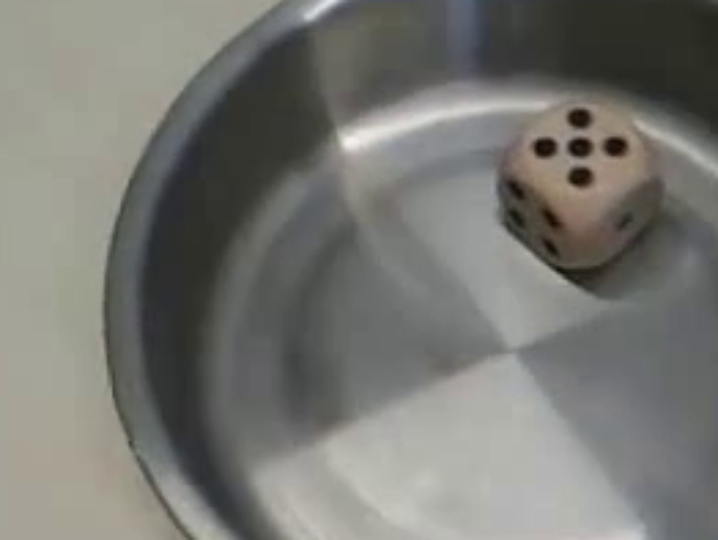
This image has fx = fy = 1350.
1. To approach the die at (579, 182), should a gripper at the image's centre head left or right in the picture?
Right
2. If the bowl at (475, 464) were knocked straight sideways toward the closer of the photo's left and right edges, which edge would it head for, left or right?
Right
3. If claim one is that the bowl at (475, 464) is narrower than the die at (579, 182) and claim two is that the bowl at (475, 464) is wider than the die at (579, 182), which is mistaken, claim one or claim two?
Claim one
4. If I'm setting the bowl at (475, 464) down, will it need more room than the die at (579, 182)?
Yes
